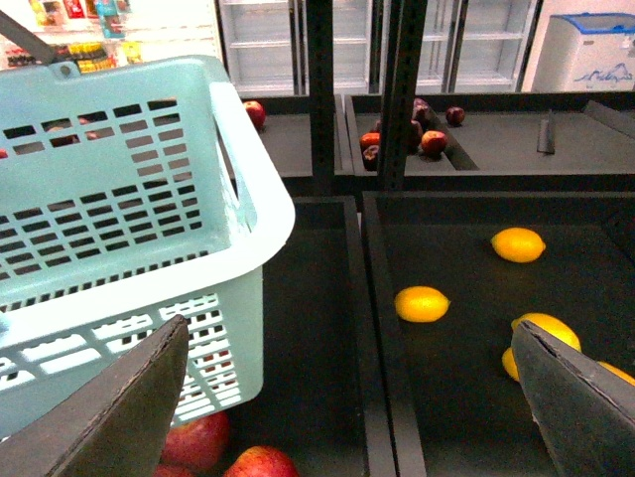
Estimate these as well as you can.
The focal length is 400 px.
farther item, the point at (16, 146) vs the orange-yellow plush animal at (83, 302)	Not in view.
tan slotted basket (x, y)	Not in view.
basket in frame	Yes.
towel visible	No.
